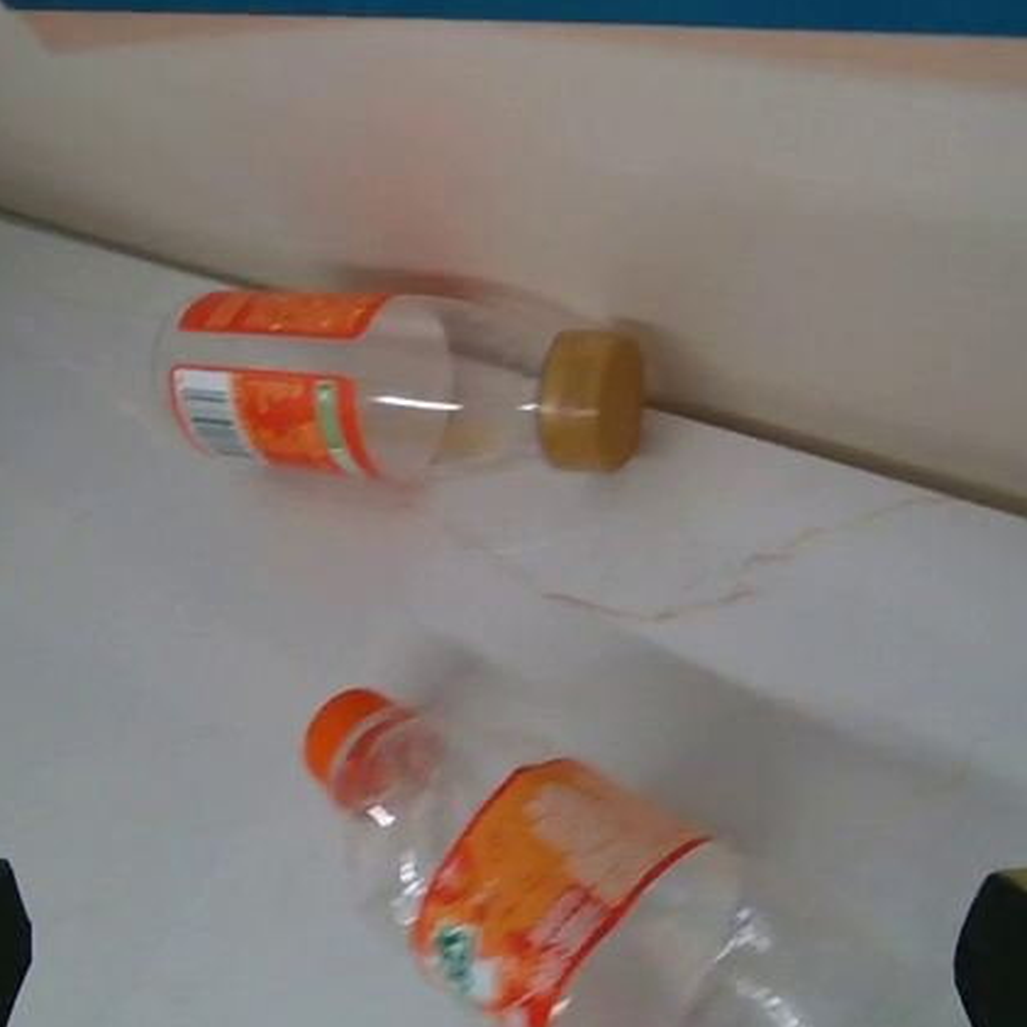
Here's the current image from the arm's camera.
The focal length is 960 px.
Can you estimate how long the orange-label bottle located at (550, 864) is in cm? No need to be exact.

5 cm

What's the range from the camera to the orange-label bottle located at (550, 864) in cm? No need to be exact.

19 cm

